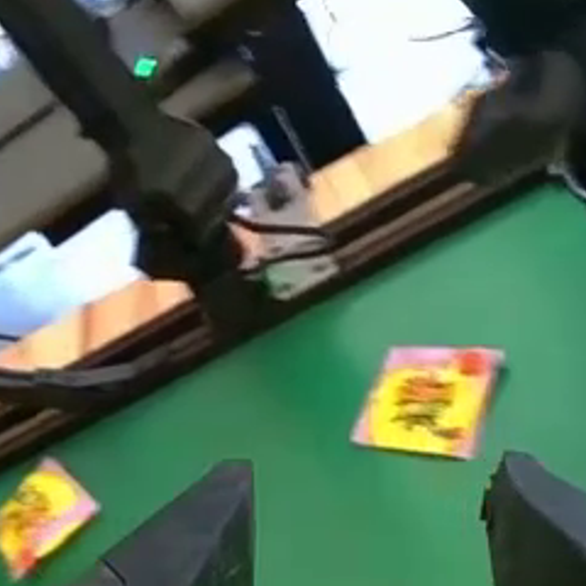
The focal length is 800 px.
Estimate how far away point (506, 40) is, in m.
0.333
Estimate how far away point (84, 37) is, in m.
0.481
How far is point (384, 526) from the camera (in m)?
0.460
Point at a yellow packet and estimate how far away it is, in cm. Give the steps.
Pixel: (50, 509)
Edge pixels: (1, 551), (76, 481)
Size in pixels = sqrt((76 - 1)^2 + (551 - 481)^2) = 103 px
True size ≈ 7.4 cm
Depth = focal length * true size / size in pixels = 800 * 7.4 / 103 = 57.5 cm
